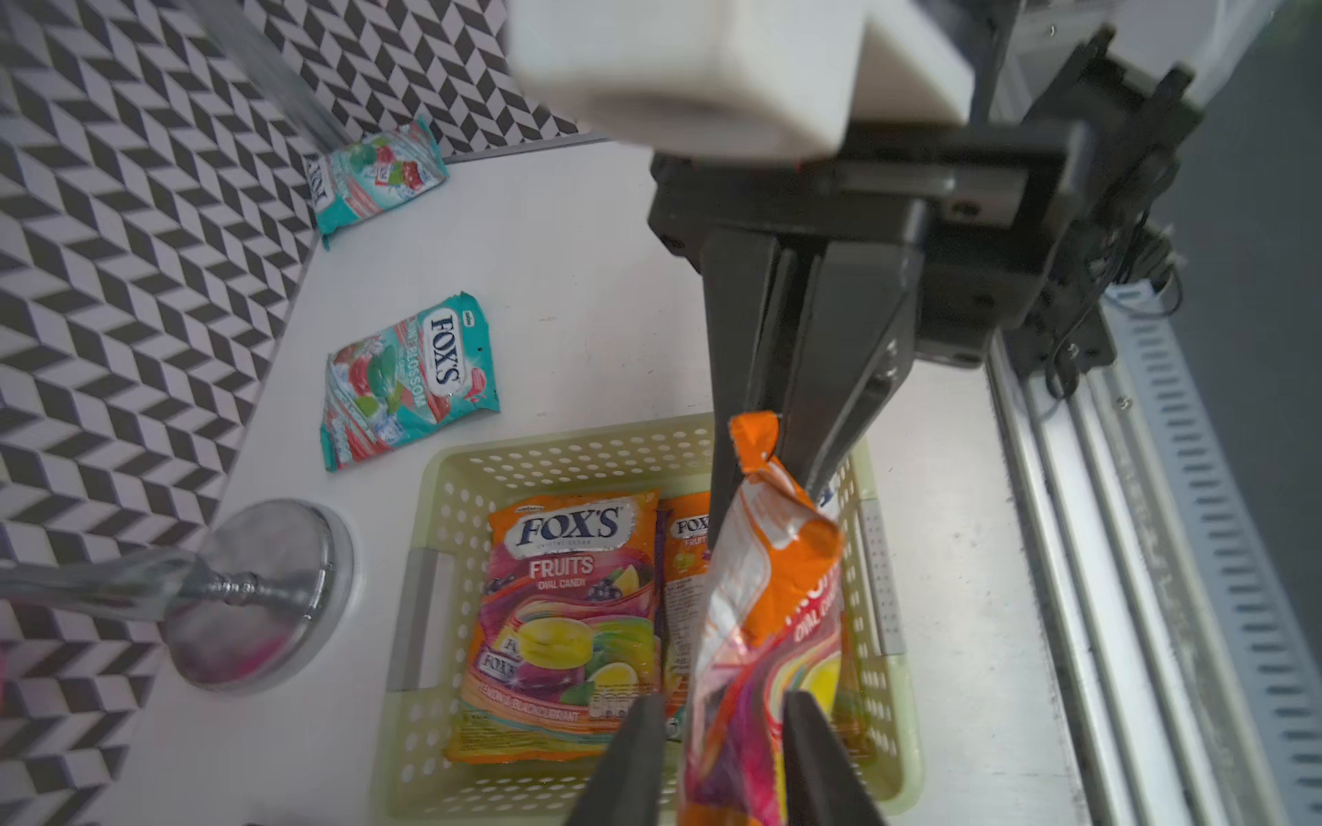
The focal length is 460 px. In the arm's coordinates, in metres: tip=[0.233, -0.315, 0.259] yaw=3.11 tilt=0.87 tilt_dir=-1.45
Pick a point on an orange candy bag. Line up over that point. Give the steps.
Orange candy bag: at (758, 594)
Going straight down, the gripper lands at: (699, 702)
Error right in the picture ≈ 0.013 m
Error up in the picture ≈ 0.019 m
Picture right, in the arm's axes = (cos(yaw), sin(yaw)) = (cos(3.11), sin(3.11)) = (-1.000, 0.032)
Picture up, in the arm's axes = (-sin(yaw), cos(yaw)) = (-0.032, -1.000)
Move = error right * picture right + error up * picture up = 0.013 * (-1.000, 0.032) + 0.019 * (-0.032, -1.000) = (-0.014, -0.019) m
New position = tip + move = (0.233, -0.315) + (-0.014, -0.019) = (0.219, -0.334) m
Length of the move = sqrt((-0.014)^2 + (-0.019)^2) = 0.024 m
Already lined up (within 0.02 m)? 0.024 >= 0.02, so no
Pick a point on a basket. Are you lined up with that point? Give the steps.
Basket: at (565, 615)
Going straight down, the gripper lands at: (699, 702)
Error right in the picture ≈ -0.126 m
Error up in the picture ≈ 0.027 m
Picture right, in the arm's axes = (cos(yaw), sin(yaw)) = (cos(3.11), sin(3.11)) = (-1.000, 0.032)
Picture up, in the arm's axes = (-sin(yaw), cos(yaw)) = (-0.032, -1.000)
Move = error right * picture right + error up * picture up = -0.126 * (-1.000, 0.032) + 0.027 * (-0.032, -1.000) = (0.125, -0.031) m
New position = tip + move = (0.233, -0.315) + (0.125, -0.031) = (0.358, -0.346) m
Length of the move = sqrt(0.125^2 + (-0.031)^2) = 0.129 m
Lined up (within 0.02 m)? 0.129 >= 0.02, so no
